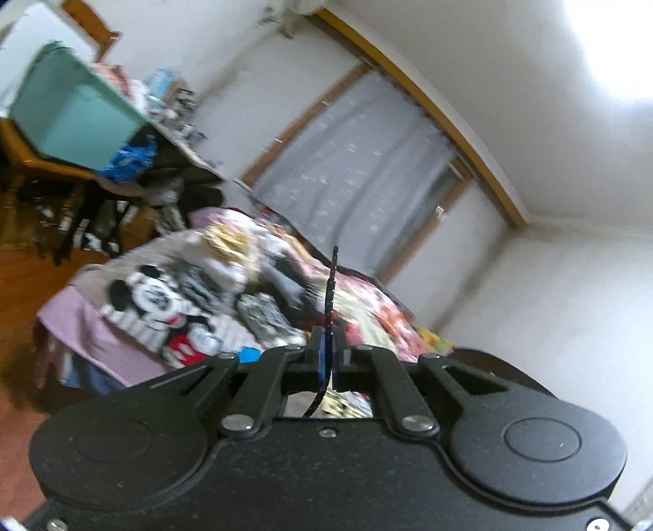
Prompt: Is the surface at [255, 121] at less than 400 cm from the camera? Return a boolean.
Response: True

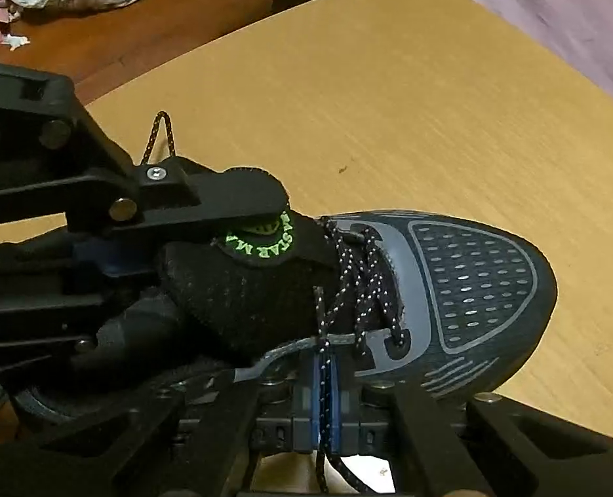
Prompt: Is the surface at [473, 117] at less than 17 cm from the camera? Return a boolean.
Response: False

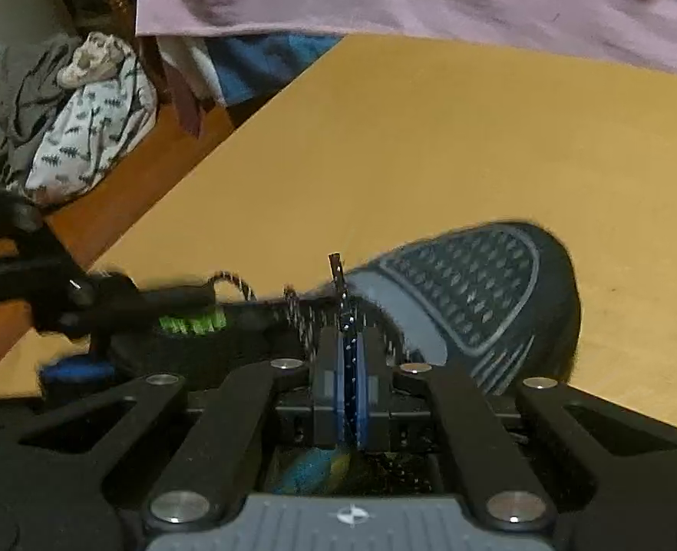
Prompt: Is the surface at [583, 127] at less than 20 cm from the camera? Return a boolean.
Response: False

